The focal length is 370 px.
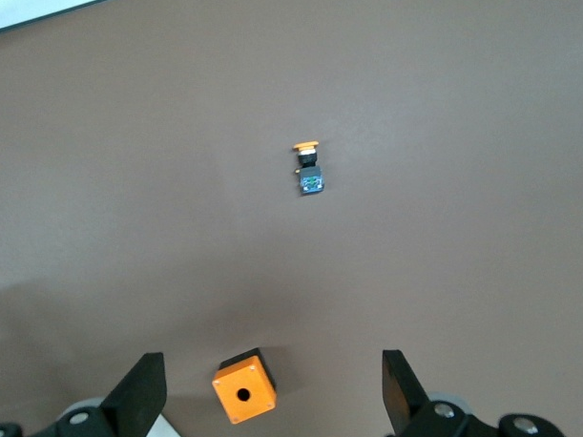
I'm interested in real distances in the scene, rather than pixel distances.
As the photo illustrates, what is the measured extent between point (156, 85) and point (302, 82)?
22.8 cm

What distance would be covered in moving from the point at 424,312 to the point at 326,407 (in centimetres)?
23.3

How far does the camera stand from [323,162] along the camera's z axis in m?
0.58

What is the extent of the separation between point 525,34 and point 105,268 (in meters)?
0.76

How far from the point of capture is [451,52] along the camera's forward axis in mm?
565

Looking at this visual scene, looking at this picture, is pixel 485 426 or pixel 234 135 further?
pixel 234 135

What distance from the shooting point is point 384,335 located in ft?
2.00

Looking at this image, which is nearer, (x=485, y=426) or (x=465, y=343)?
(x=485, y=426)

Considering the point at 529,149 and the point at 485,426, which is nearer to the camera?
the point at 485,426

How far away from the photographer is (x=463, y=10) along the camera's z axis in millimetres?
559

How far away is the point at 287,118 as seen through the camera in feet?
1.90

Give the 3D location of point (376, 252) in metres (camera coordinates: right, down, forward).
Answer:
(0.138, 0.055, 0.596)

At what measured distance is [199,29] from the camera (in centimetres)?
57.0

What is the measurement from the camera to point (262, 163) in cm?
58.7

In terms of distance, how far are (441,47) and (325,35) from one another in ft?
0.59

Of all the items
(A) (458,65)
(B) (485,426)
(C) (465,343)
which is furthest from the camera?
(C) (465,343)

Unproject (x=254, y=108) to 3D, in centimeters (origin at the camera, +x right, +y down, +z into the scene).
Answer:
(-5.8, -17.2, 57.9)

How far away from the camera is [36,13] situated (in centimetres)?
57.1

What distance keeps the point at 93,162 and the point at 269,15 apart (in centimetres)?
35.9

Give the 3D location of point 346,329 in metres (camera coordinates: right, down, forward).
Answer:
(0.092, 0.185, 0.609)

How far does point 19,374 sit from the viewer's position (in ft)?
2.06

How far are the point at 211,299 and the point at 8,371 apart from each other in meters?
0.37

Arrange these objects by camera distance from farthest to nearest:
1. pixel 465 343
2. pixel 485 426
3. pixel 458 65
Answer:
1. pixel 465 343
2. pixel 458 65
3. pixel 485 426
